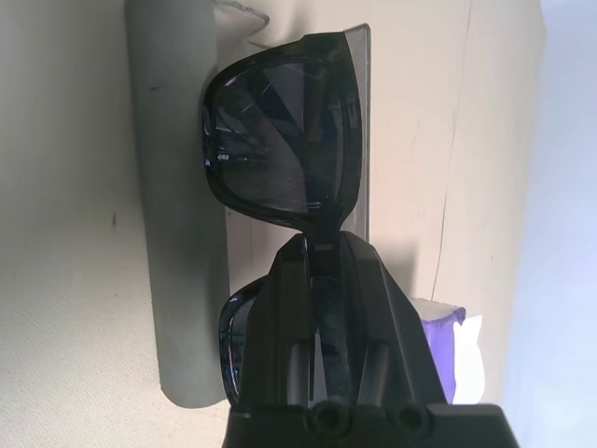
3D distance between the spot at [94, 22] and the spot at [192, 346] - 0.12 m
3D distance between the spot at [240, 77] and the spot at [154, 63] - 0.03 m
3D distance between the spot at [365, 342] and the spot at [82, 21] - 0.14 m
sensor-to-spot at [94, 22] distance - 0.13 m
